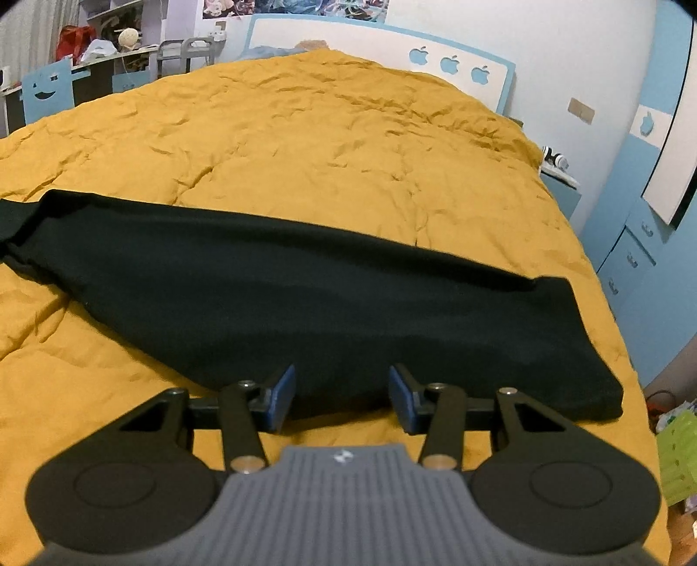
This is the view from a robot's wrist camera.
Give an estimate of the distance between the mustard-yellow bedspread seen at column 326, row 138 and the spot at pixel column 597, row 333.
0.646 m
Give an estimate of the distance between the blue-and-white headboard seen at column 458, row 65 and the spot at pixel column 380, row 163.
1.333 m
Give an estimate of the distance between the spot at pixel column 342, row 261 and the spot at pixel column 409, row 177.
0.330 m
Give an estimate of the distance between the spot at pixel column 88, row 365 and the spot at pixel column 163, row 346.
0.071 m
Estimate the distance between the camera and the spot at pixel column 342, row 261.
0.314 m
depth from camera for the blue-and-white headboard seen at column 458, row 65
1.346 m
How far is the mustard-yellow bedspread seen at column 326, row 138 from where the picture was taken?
0.676 m
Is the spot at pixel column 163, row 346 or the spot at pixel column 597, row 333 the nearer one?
the spot at pixel column 163, row 346
